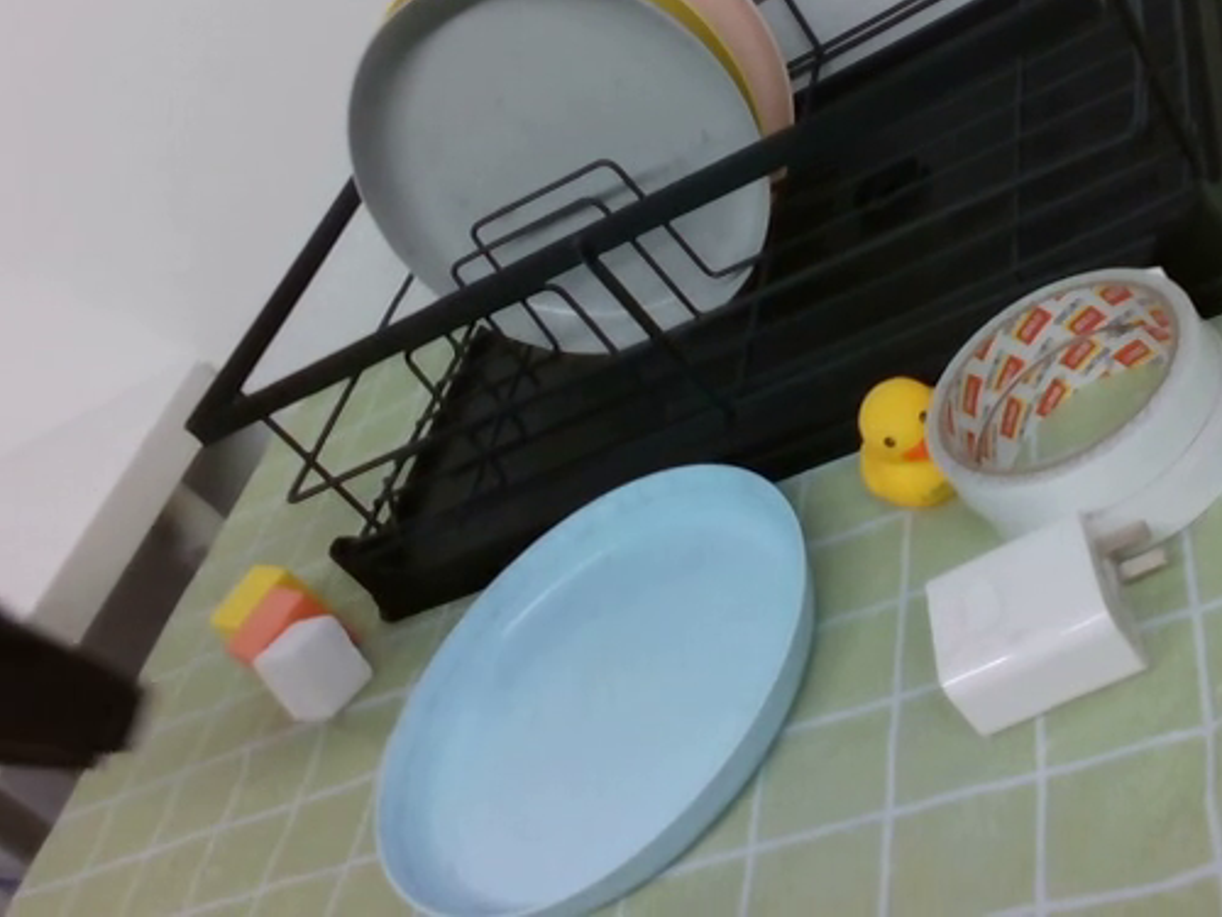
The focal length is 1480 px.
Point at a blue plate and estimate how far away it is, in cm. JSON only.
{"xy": [612, 690], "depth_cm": 51.7}
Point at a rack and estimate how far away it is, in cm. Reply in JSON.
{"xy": [1025, 123], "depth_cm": 62.2}
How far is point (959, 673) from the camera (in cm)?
41.0
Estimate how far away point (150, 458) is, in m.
0.942
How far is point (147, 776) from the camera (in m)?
0.665
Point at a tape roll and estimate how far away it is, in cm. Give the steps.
Position in the image: (1096, 404)
Endpoints: (966, 503), (1219, 335)
Apparent size = sqrt((1219 - 966)^2 + (503 - 335)^2) = 304 px
Actual size ≈ 9.4 cm
Distance from the camera = focal length * actual size / apparent size = 1480 * 9.4 / 304 = 45.8 cm
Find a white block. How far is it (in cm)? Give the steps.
Position in the image: (1030, 622)
Endpoints: (938, 664), (1118, 588)
Apparent size = sqrt((1118 - 938)^2 + (664 - 588)^2) = 195 px
Actual size ≈ 5.5 cm
Distance from the camera = focal length * actual size / apparent size = 1480 * 5.5 / 195 = 41.7 cm
